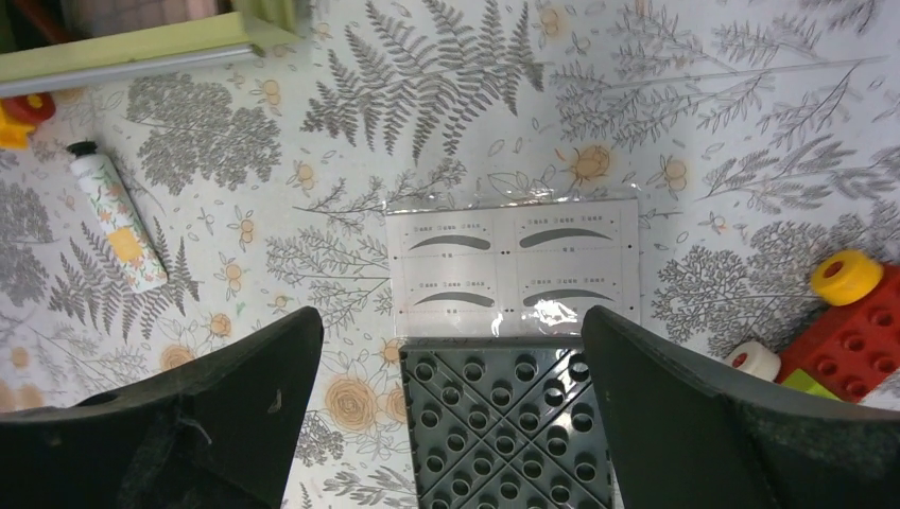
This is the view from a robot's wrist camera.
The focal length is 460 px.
Q1. To move the red toy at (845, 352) to the centre of the picture, should it be slid left or right?
A1. Left.

Q2. Filling the blank in 'the white eyebrow stencil card at (504, 270) is to the ___ of the red toy', which word makes it true, right or left?
A2. Left.

Q3. Moving your eyes downward from the top of the picture, which do you hit first: the red toy or the white eyebrow stencil card at (504, 270)?
A3. The white eyebrow stencil card.

